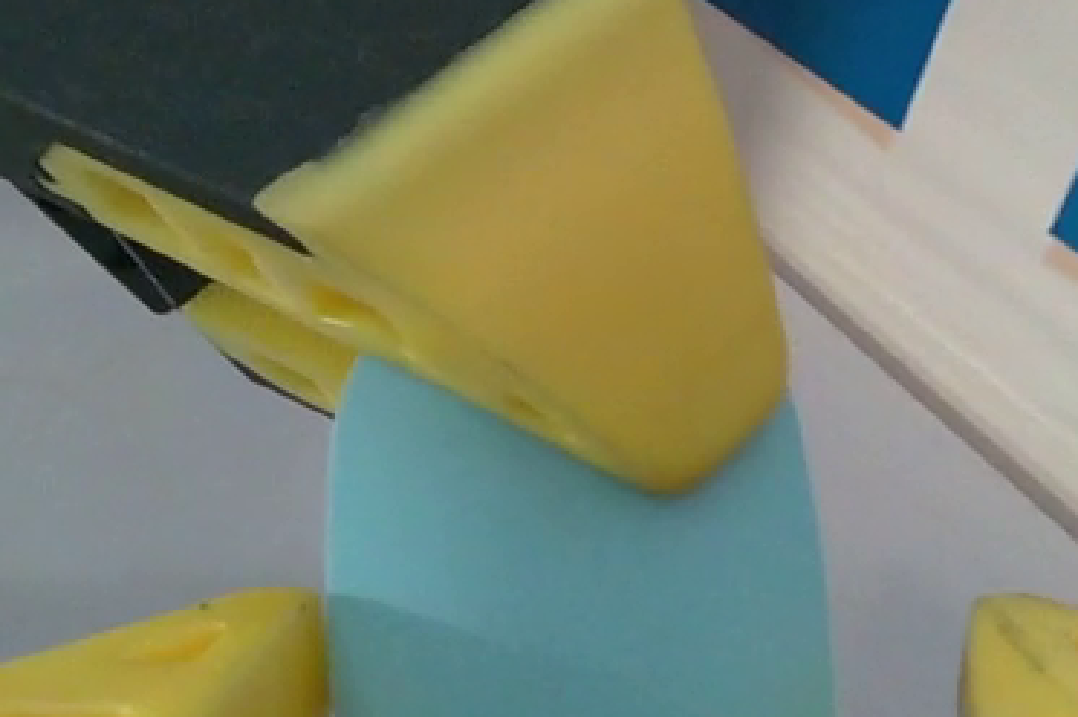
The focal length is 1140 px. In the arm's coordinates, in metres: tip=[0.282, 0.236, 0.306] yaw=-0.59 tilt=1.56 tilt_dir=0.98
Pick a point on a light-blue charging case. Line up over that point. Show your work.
Light-blue charging case: pixel (582, 666)
Going straight down, the gripper lands at: (646, 646)
Error right in the image ≈ -0.006 m
Error up in the image ≈ -0.007 m
Image right, in the arm's axes = (cos(yaw), sin(yaw)) = (cos(-0.59), sin(-0.59)) = (0.831, -0.556)
Image up, in the arm's axes = (-sin(yaw), cos(yaw)) = (0.556, 0.831)
Move = error right · image right + error up · image up = -0.006 · (0.831, -0.556) + (-0.007) · (0.556, 0.831) = (-0.009, -0.002) m
Target = tip + move = (0.282, 0.236) + (-0.009, -0.002) = (0.273, 0.234) m
Distance to move = √((-0.009)² + (-0.002)²) = 0.009 m
Already lined up (within 0.02 m)? 0.009 < 0.02, so yes
